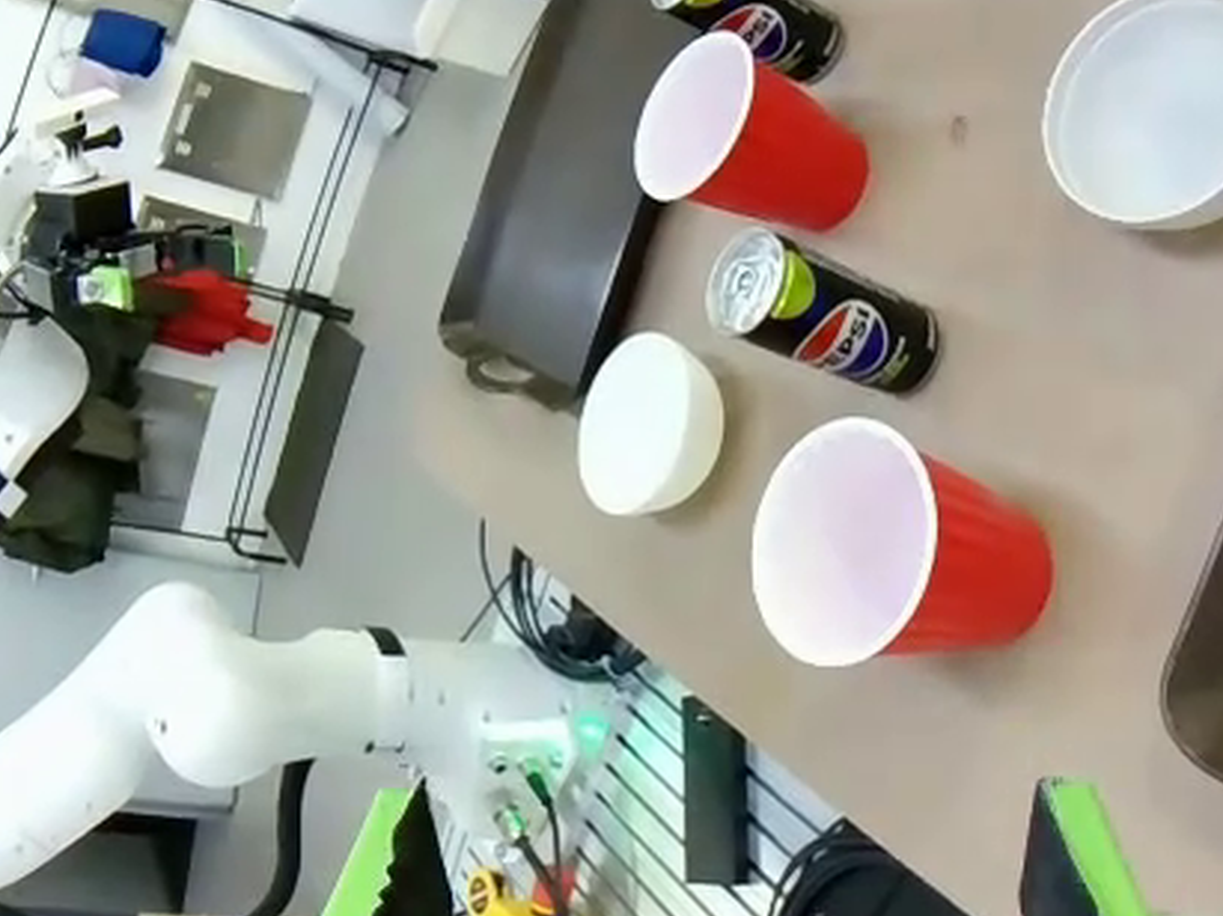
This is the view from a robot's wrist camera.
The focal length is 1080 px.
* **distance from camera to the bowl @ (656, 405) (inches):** 25.2
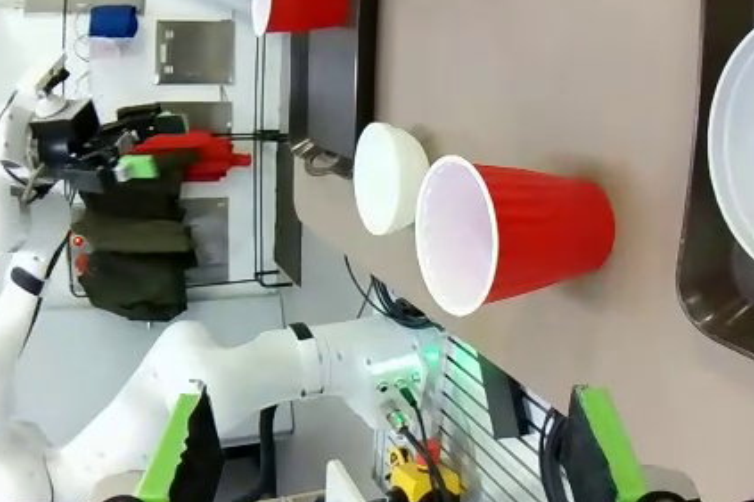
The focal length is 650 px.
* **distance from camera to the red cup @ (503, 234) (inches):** 13.8
